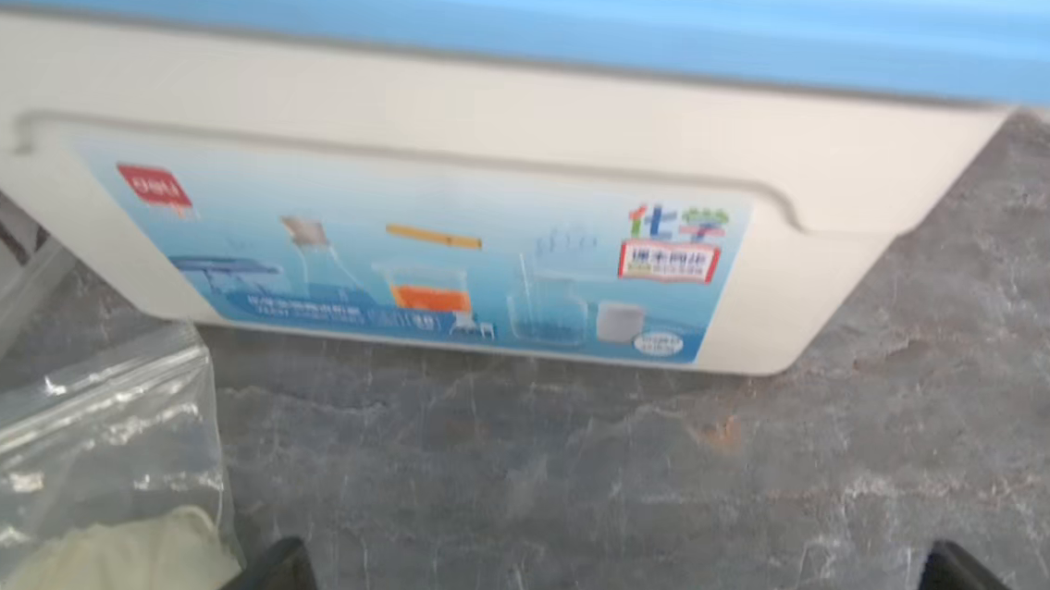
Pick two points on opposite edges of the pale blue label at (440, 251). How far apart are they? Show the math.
Real span ≈ 18.5 cm
Edges: (114, 217), (731, 283)
Apparent span = √((731 - 114)² + (283 - 217)²) = 621 px
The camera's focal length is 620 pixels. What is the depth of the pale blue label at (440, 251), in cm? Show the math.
Depth = focal length × real span / apparent span = 620 × 18.5 / 621 = 18.5 cm
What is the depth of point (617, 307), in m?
0.208
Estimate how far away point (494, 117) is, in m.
0.137
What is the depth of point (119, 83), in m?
0.136
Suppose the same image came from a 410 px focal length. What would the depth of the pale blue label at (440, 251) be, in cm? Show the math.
Depth = focal length × real span / apparent span = 410 × 18.5 / 621 = 12.2 cm
